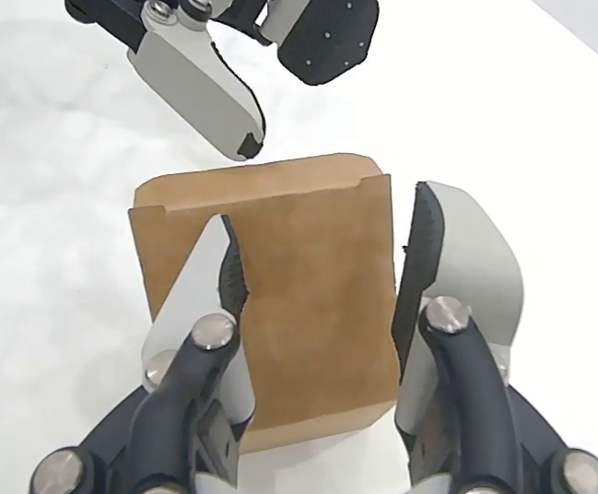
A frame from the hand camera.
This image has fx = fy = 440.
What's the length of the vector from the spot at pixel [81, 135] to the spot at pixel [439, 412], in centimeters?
approx. 31.7 cm
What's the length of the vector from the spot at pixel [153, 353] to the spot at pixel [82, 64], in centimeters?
approx. 33.6 cm
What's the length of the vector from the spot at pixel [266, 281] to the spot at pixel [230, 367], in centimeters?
approx. 5.8 cm
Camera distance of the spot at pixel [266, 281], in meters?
approx. 0.145 m
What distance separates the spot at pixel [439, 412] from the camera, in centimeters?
approx. 8.0 cm
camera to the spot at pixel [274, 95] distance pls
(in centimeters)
approx. 34.4 cm
